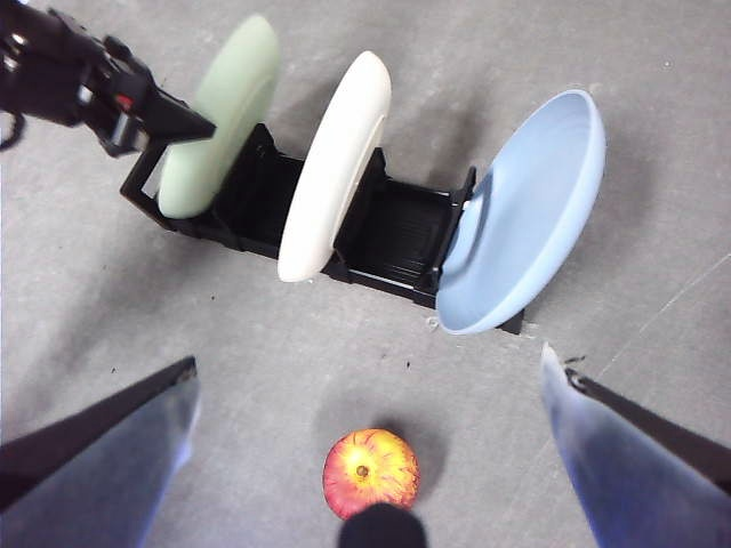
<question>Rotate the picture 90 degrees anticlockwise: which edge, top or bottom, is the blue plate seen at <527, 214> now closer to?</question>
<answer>top</answer>
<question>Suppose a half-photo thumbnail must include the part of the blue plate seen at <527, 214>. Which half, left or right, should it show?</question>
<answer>right</answer>
